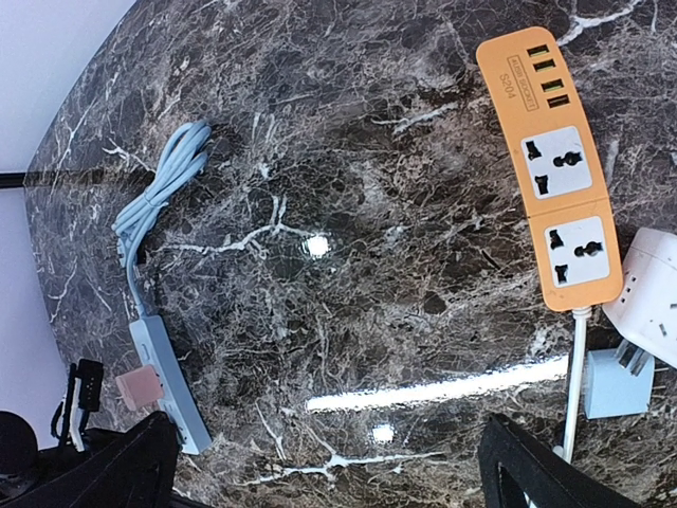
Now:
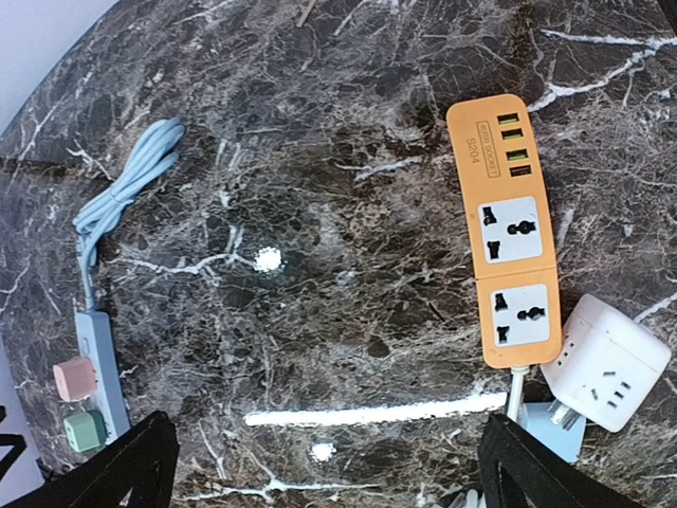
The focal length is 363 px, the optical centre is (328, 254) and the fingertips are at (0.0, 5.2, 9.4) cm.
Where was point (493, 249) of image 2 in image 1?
[541, 184]
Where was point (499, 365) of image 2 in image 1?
[561, 308]
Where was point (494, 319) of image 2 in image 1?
[551, 257]
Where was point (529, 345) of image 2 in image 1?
[590, 283]
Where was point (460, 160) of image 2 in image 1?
[496, 96]
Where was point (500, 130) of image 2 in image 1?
[532, 63]
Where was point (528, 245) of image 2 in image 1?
[576, 176]
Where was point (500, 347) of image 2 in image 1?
[560, 288]
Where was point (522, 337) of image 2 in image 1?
[581, 275]
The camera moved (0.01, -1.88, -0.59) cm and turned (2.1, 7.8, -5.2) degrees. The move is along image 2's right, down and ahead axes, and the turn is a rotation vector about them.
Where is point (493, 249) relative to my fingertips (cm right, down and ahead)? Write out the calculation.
Same point in image 1: (541, 184)
Lens distortion: too large to triangulate
Depth by eye ≈ 19.0 cm
Right of the camera ≈ 9.3 cm
Down from the camera ≈ -0.3 cm
Offset = (right, down, depth) - fingertips = (9.3, -0.3, 19.0) - (0.0, 5.2, 9.4) = (9.3, -5.5, 9.6) cm
Between the fingers? no
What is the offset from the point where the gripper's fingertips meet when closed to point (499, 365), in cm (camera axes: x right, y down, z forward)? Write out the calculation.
Same point in image 1: (561, 308)
Lens distortion: too large to triangulate
Depth by eye ≈ 19.2 cm
Right of the camera ≈ 10.2 cm
Down from the camera ≈ 6.6 cm
Offset = (right, down, depth) - fingertips = (10.2, 6.6, 19.2) - (0.0, 5.2, 9.4) = (10.2, 1.4, 9.8) cm
Between the fingers? no
